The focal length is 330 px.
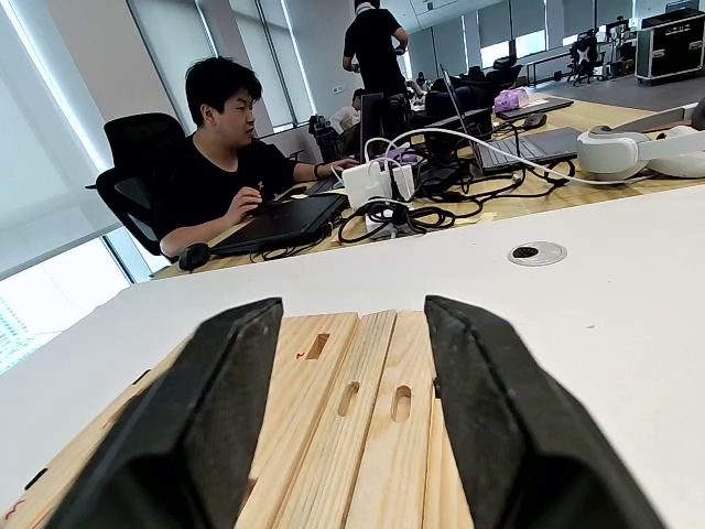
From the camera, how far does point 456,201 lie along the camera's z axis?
64.4cm

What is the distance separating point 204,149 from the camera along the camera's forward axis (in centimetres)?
109.1

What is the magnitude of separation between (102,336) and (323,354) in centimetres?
41.6

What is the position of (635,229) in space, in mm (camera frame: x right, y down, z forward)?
(309, -59, 366)

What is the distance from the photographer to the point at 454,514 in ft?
0.526

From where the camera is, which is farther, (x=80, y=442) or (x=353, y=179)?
(x=353, y=179)

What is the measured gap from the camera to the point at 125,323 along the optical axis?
0.527m

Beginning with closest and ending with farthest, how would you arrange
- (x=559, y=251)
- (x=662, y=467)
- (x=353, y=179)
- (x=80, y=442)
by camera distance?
(x=662, y=467) → (x=80, y=442) → (x=559, y=251) → (x=353, y=179)

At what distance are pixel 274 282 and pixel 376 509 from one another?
0.382 m

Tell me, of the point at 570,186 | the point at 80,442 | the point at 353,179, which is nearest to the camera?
the point at 80,442

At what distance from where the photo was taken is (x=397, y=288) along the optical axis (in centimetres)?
39.4

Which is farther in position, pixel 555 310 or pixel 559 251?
pixel 559 251

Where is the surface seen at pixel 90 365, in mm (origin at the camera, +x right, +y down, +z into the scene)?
(-337, 105, 433)

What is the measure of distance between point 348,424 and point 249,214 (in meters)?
0.932

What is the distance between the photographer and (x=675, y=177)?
0.467 metres

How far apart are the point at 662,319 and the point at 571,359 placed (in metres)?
0.080

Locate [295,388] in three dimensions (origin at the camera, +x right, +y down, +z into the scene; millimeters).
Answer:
(-43, 79, 254)

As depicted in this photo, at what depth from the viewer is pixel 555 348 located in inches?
9.89

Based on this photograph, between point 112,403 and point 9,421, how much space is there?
163 mm

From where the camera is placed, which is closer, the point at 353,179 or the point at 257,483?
the point at 257,483

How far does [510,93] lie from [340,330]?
5.252ft

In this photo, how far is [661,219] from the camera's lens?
0.368 meters

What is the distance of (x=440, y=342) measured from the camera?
88 millimetres
